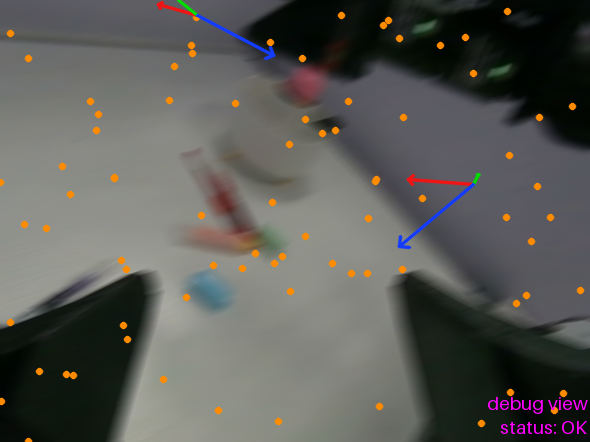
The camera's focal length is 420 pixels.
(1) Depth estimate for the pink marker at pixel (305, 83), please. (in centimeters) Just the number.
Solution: 56.4
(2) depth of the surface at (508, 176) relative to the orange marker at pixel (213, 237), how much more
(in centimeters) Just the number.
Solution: 21.5
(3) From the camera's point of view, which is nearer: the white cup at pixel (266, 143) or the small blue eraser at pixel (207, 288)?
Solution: small blue eraser
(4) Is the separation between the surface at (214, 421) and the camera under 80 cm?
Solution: yep
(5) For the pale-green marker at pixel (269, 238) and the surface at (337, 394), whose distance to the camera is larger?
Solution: pale-green marker at pixel (269, 238)
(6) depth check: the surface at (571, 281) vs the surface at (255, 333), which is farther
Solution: surface at (571, 281)
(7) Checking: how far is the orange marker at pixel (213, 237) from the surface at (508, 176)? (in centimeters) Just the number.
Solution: 50.9
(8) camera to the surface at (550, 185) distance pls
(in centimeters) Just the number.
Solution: 66.2
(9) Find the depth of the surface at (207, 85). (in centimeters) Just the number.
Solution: 72.7
